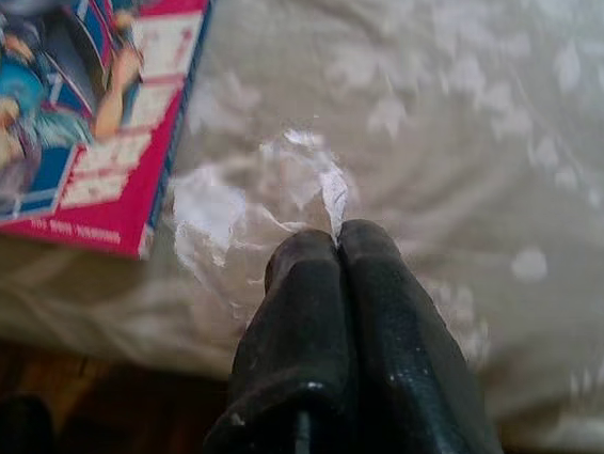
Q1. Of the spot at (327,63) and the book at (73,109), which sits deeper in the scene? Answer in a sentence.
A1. That's the spot at (327,63).

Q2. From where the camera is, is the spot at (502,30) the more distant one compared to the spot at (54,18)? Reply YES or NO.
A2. YES.

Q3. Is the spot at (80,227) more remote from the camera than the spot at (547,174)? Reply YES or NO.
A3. NO.

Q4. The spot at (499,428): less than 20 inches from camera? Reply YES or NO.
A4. YES.

